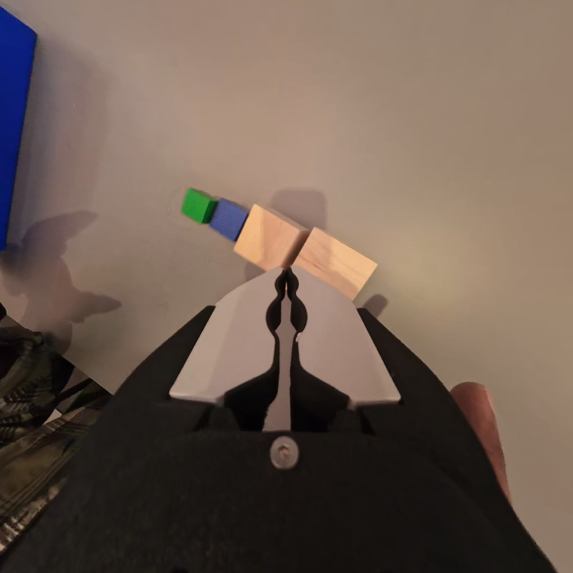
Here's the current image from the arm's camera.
d_depth(the surface at (112, 164), the surface at (246, 21))	6.0 cm
depth order the surface at (256, 300) vs the surface at (7, 501) - farther	the surface at (7, 501)
camera depth of the surface at (77, 226)	29.0 cm
the surface at (536, 341) camera depth	18.7 cm
